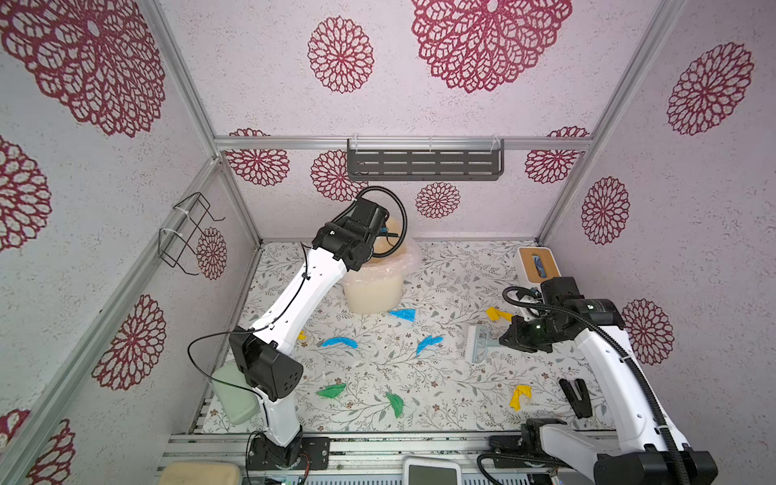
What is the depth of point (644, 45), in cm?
75.1
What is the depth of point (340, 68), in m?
0.80
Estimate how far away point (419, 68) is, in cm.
79.9
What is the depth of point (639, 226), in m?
0.81
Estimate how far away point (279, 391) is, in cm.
48.8
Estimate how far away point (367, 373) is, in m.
0.89
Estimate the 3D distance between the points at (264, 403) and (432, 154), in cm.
81.9
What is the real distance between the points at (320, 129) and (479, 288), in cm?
75.3
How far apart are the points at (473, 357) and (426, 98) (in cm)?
74.1
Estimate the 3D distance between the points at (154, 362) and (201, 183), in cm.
49.6
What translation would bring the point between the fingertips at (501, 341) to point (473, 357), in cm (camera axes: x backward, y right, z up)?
-7.6, -4.9, -6.1
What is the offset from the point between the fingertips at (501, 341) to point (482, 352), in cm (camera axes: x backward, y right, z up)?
-17.8, 0.9, -7.7
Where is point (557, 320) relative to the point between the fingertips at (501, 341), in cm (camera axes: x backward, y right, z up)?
20.3, 2.5, 8.8
